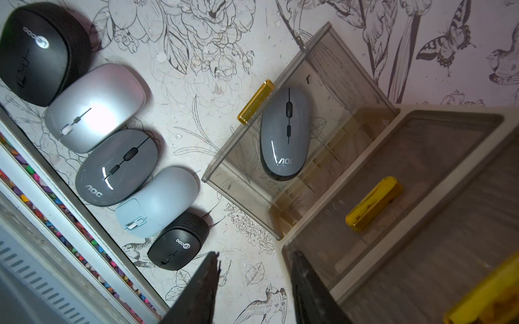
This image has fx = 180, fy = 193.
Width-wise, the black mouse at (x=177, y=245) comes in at 5.7cm.
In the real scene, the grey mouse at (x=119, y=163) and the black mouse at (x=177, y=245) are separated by 12.4cm, point to point.
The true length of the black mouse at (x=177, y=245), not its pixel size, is 9.4cm.
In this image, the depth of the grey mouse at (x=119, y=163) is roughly 21.0cm.
